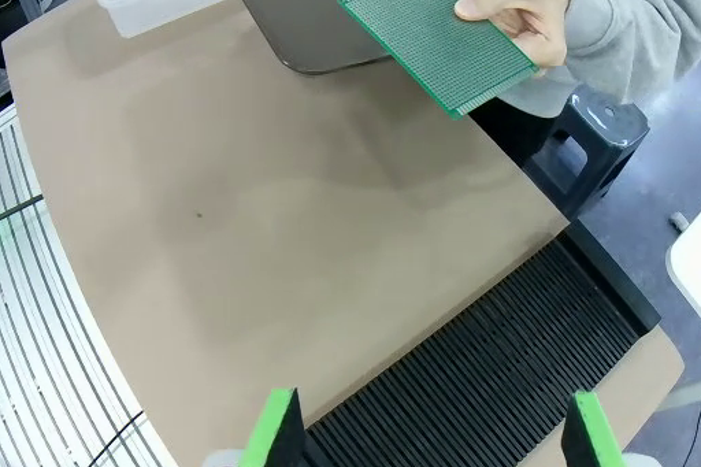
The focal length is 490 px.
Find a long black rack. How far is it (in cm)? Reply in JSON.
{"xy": [486, 382], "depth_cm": 55.3}
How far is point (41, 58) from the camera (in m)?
0.616
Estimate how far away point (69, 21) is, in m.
0.656
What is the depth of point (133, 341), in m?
0.503
